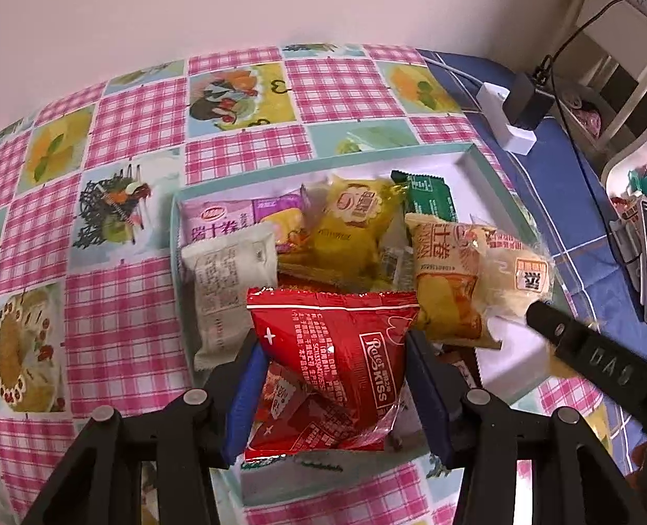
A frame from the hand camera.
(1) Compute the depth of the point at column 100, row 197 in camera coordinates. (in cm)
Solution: Approx. 25 cm.
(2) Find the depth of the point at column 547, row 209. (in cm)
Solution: Approx. 30 cm.
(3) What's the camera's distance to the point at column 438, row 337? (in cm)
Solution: Approx. 17 cm.
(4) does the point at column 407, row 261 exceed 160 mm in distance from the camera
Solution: Yes.
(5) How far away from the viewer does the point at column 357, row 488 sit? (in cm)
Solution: Approx. 17 cm.
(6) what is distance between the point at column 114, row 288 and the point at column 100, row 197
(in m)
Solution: Approx. 0.10 m.
